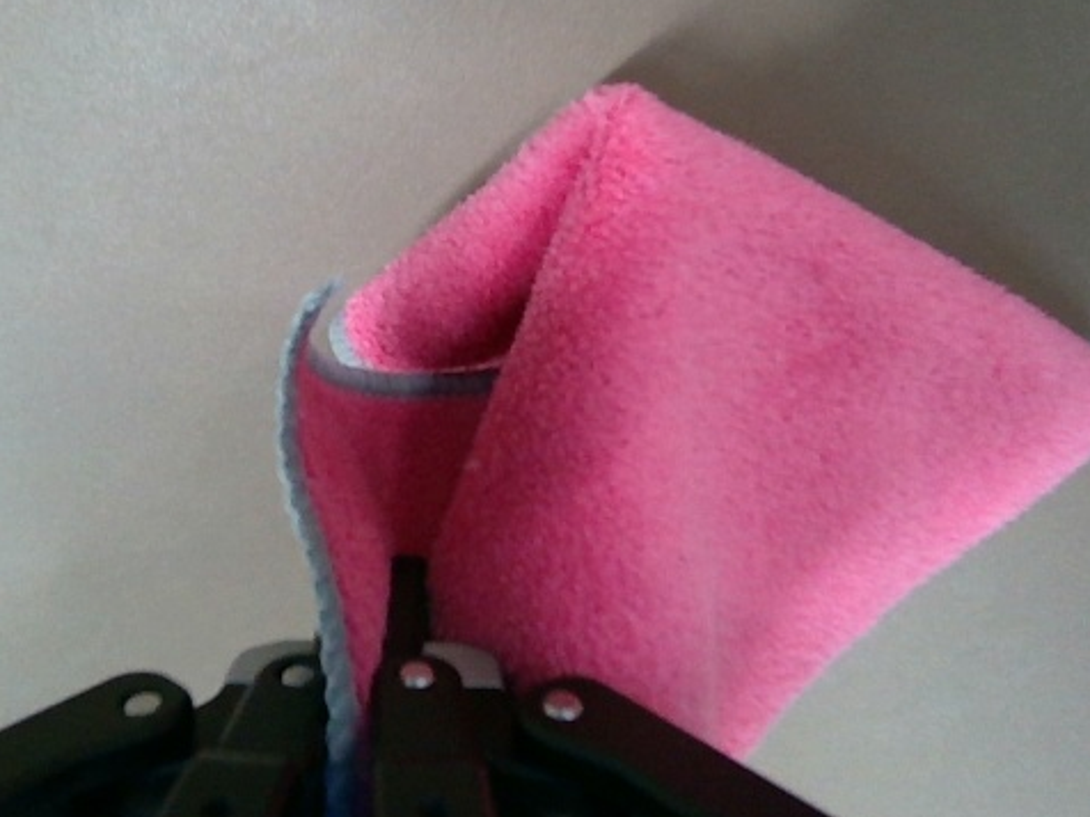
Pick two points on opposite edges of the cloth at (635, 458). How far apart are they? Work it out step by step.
Actual size ~ 11.1 cm
Opposite edges: (435, 226), (819, 671)
Size in pixels = sqrt((819 - 435)**2 + (671 - 226)**2) = 588 px
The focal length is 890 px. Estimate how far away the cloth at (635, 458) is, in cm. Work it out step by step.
Distance from the camera = focal length * actual size / size in pixels = 890 * 11.1 / 588 = 16.8 cm
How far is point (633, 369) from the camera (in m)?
0.152
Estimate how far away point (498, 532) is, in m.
0.145
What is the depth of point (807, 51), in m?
0.160
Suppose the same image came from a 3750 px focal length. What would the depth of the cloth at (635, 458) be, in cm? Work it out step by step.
Distance from the camera = focal length * actual size / size in pixels = 3750 * 11.1 / 588 = 70.8 cm
